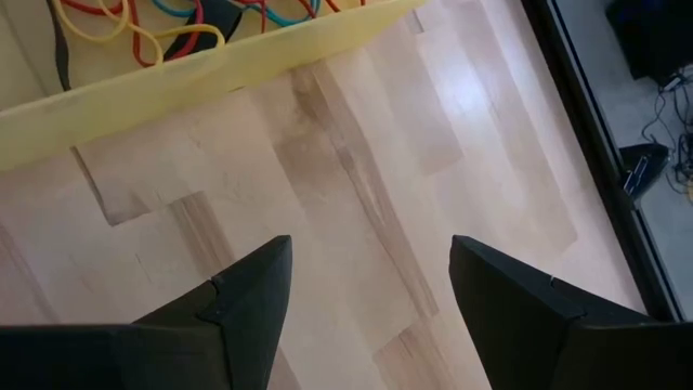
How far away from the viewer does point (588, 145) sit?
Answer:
around 32.3 cm
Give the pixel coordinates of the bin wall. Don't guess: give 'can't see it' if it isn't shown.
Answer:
(217, 67)
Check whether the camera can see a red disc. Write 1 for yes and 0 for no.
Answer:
0
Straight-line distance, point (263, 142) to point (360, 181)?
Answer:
around 6.3 cm
